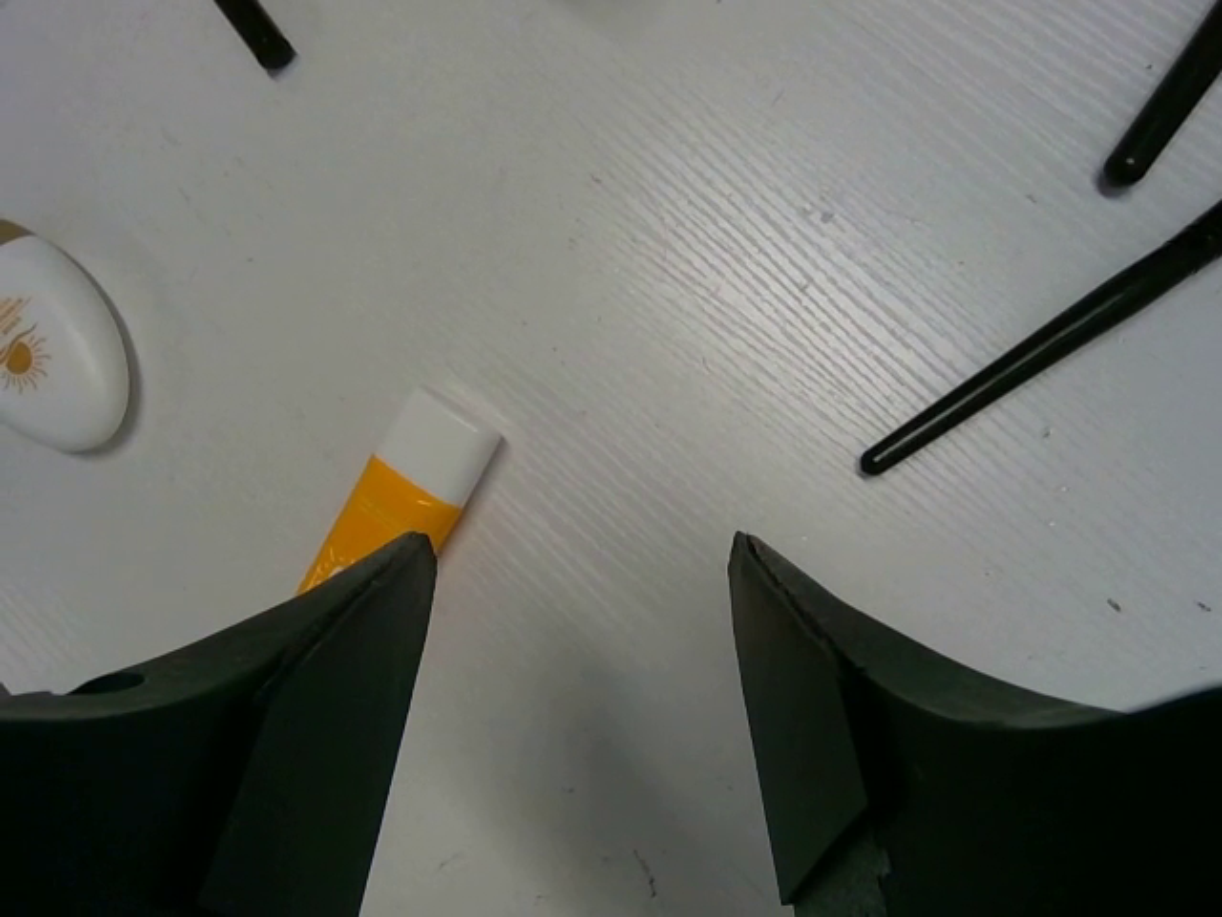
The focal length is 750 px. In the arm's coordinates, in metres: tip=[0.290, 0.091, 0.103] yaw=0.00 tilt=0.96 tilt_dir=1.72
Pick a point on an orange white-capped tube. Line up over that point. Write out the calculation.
Orange white-capped tube: at (417, 482)
Going straight down, the gripper lands at: (651, 539)
Gap right in the image ≈ -0.072 m
Gap up in the image ≈ 0.017 m
Image right, in the arm's axes = (cos(yaw), sin(yaw)) = (cos(0.00), sin(0.00)) = (1.000, 0.000)
Image up, in the arm's axes = (-sin(yaw), cos(yaw)) = (0.000, 1.000)
Move = gap right · image right + gap up · image up = -0.072 · (1.000, 0.000) + 0.017 · (0.000, 1.000) = (-0.072, 0.017) m
Goal = tip + move = (0.290, 0.091) + (-0.072, 0.017) = (0.218, 0.108) m
Length of the move = √((-0.072)² + 0.017²) = 0.074 m
Lined up before moving (within 0.02 m)? 0.074 ≥ 0.02, so no
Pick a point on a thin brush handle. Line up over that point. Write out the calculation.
Thin brush handle: at (1169, 266)
Going straight down, the gripper lands at: (651, 539)
Gap right in the image ≈ 0.144 m
Gap up in the image ≈ 0.076 m
Image right, in the arm's axes = (cos(yaw), sin(yaw)) = (cos(0.00), sin(0.00)) = (1.000, 0.000)
Image up, in the arm's axes = (-sin(yaw), cos(yaw)) = (0.000, 1.000)
Move = gap right · image right + gap up · image up = 0.144 · (1.000, 0.000) + 0.076 · (0.000, 1.000) = (0.144, 0.076) m
Goal = tip + move = (0.290, 0.091) + (0.144, 0.076) = (0.434, 0.167) m
Length of the move = √(0.144² + 0.076²) = 0.163 m
Lined up before moving (within 0.02 m)? 0.163 ≥ 0.02, so no
